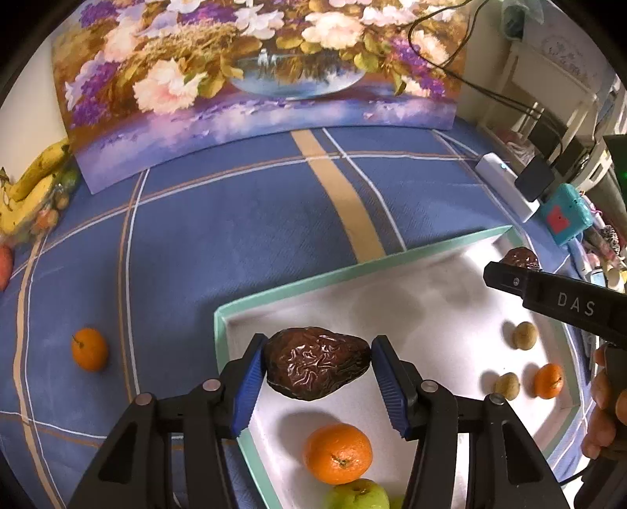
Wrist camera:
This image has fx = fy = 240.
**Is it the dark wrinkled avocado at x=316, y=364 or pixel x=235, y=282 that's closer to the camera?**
the dark wrinkled avocado at x=316, y=364

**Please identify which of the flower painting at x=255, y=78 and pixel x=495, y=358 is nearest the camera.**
pixel x=495, y=358

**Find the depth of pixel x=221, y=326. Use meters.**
about 0.129 metres

